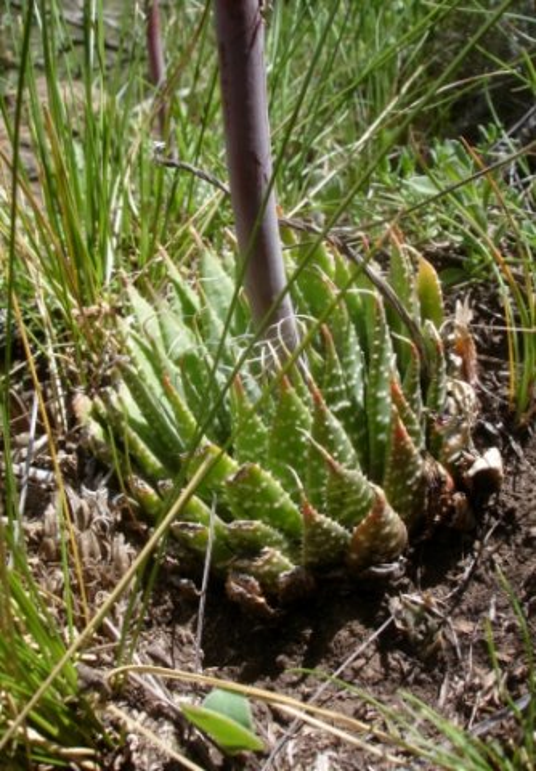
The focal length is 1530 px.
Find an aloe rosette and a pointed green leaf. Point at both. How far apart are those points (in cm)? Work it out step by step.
Aloe rosette: at (289, 421), depth ~ 53.3 cm
Pointed green leaf: at (379, 394), depth ~ 54.6 cm
Offset across the image ~ 3.4 cm
Depth offset = 54.6 - 53.3 = 1.3 cm
Distance = sqrt(offset across the image**2 + depth offset**2) = sqrt(3.4**2 + 1.3**2) = 3.6 cm
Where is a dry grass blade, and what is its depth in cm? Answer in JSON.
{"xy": [278, 704], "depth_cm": 47.7}
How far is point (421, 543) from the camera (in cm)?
56.3
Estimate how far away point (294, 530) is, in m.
0.543
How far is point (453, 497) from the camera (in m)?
0.552
